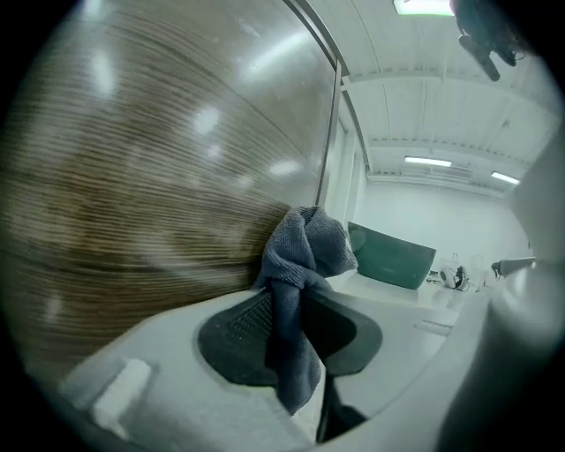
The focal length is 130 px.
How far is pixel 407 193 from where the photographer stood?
3032 mm

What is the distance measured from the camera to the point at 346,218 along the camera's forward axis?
277.7 cm

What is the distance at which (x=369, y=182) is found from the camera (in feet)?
12.197

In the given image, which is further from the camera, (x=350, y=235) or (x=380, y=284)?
(x=350, y=235)

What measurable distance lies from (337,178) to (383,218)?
2391 millimetres

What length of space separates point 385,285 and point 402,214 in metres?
3.035

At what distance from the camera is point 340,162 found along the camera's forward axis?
2.204 metres

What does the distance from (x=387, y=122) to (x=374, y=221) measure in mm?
2631

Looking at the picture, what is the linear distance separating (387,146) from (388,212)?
1866mm

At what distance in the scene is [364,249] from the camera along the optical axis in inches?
61.34

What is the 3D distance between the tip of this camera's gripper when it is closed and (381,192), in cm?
457.7

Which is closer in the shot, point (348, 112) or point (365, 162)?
point (348, 112)

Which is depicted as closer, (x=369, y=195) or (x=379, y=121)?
(x=379, y=121)

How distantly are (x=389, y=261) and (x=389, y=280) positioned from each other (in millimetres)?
232

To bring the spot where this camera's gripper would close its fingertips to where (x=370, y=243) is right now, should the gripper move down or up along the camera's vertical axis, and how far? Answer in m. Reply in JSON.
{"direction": "down", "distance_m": 0.213}

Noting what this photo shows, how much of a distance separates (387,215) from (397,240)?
2.716 m

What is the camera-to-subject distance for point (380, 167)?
3.410m

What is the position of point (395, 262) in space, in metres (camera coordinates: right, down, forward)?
(1.290, 0.475, 1.255)

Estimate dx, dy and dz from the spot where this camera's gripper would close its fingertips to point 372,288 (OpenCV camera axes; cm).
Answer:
(88.0, 61.9, 101.5)

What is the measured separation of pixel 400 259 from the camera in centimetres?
121.7

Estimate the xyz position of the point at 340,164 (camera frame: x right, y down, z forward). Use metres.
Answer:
(1.020, -1.054, 2.218)

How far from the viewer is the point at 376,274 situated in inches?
54.70

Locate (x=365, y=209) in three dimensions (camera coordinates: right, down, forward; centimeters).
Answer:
(249.1, -38.2, 369.5)

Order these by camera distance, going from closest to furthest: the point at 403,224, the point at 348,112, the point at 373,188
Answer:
the point at 348,112
the point at 403,224
the point at 373,188

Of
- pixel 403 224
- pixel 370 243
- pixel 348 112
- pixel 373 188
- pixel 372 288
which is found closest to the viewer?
pixel 372 288

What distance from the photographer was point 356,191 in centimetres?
276.7
